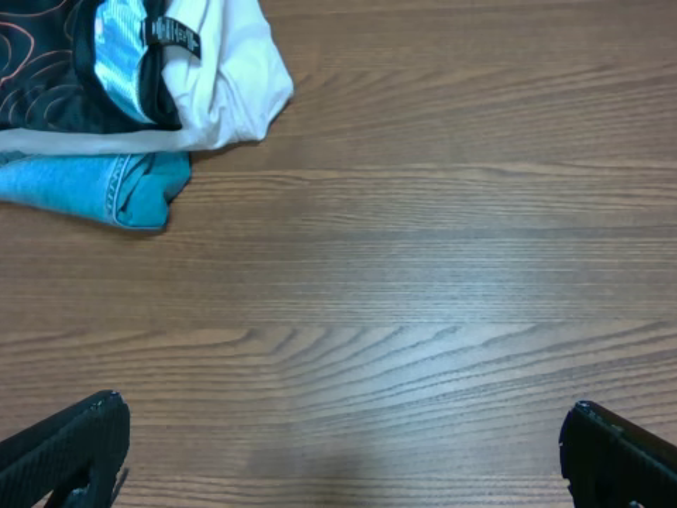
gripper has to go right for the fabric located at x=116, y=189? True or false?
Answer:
false
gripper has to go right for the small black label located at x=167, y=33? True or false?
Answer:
false
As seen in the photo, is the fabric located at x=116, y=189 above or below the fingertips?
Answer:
The fabric located at x=116, y=189 appears above the fingertips in the photo.
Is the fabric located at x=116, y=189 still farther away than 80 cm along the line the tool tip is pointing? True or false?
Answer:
false
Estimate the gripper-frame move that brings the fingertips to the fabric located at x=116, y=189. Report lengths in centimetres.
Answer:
The gripper should go 21.1 cm left, 5.7 cm down and 32.7 cm forward.
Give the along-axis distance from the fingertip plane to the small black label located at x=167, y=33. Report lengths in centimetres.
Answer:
The small black label located at x=167, y=33: 36.9 cm.
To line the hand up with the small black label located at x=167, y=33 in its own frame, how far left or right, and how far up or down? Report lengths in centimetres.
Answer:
Shift 15.8 cm left and 7.1 cm up.
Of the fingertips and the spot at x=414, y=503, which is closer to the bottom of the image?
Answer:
The spot at x=414, y=503 is nearer the bottom of the image than the fingertips.
